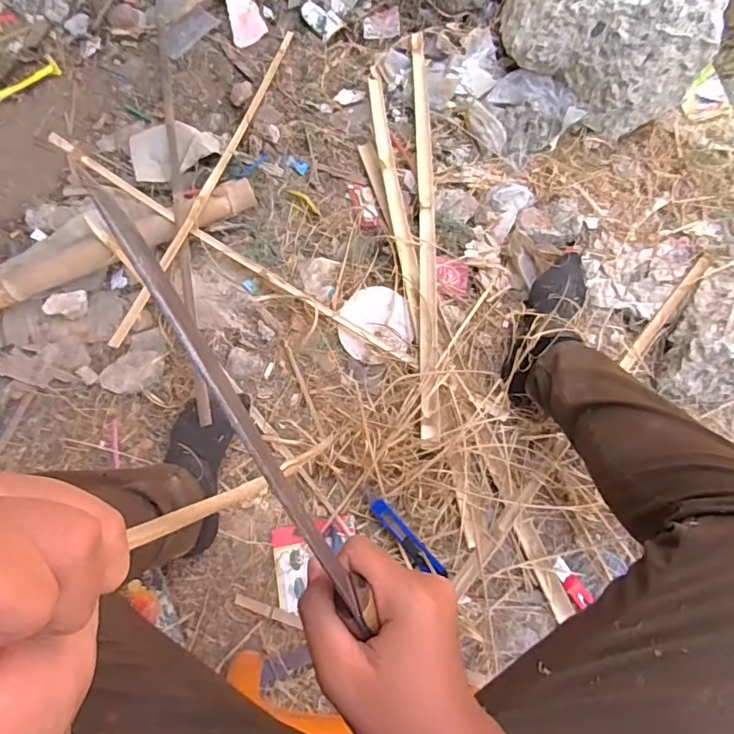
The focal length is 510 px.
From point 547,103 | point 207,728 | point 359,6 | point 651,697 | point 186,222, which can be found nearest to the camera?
point 207,728

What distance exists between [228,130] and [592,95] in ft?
2.15

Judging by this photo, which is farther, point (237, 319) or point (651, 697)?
point (237, 319)

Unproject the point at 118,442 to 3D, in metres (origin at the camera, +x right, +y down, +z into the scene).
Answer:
(-0.368, 0.110, 0.746)

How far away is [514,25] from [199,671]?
1.06 metres

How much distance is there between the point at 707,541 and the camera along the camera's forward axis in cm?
40.7

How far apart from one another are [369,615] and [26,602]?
0.599 feet

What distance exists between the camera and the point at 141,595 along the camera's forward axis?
0.68 metres

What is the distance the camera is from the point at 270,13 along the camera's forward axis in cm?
98.6

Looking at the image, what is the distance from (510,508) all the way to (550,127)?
0.66m

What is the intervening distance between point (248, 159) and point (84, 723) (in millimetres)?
805

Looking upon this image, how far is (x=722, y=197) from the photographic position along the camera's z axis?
903mm

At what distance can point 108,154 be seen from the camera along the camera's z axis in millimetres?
901

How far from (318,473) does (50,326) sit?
49.7cm

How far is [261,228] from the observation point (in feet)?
2.75

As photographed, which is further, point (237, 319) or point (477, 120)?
point (477, 120)

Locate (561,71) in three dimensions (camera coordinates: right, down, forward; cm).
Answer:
(33.7, -51.5, 86.8)

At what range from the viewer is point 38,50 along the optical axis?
961 millimetres

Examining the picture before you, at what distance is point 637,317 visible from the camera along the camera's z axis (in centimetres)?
83.6

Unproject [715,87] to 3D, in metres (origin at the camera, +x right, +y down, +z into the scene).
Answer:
(0.642, -0.517, 0.929)

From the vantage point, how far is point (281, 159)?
882 mm

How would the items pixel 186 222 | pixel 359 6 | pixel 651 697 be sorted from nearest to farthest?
pixel 651 697
pixel 186 222
pixel 359 6

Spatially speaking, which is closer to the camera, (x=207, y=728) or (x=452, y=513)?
(x=207, y=728)
